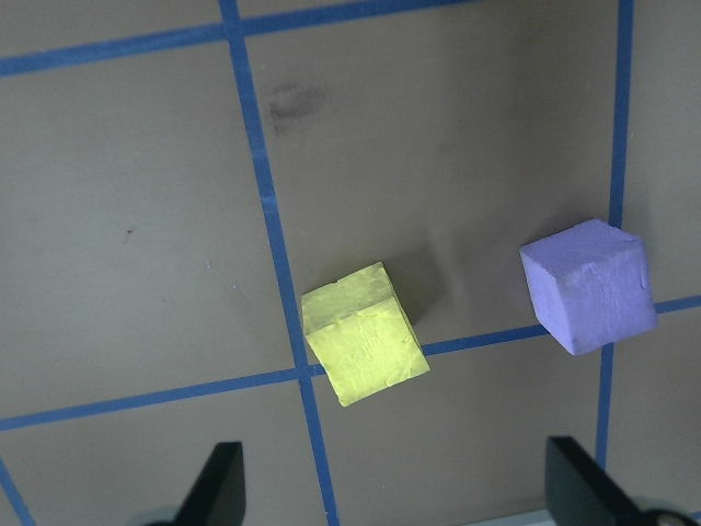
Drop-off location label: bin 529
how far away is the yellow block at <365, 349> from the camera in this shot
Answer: It's roughly 31.1 centimetres from the lens.
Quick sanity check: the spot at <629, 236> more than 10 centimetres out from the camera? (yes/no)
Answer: Yes.
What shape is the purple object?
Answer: The purple object is shaped like a cube.
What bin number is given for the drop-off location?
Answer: The drop-off location is bin 529.
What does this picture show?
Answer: A yellow block and a purple block sit on a grey surface marked with blue lines, with dark gripper fingers at the bottom edge.
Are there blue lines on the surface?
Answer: Yes, there are.
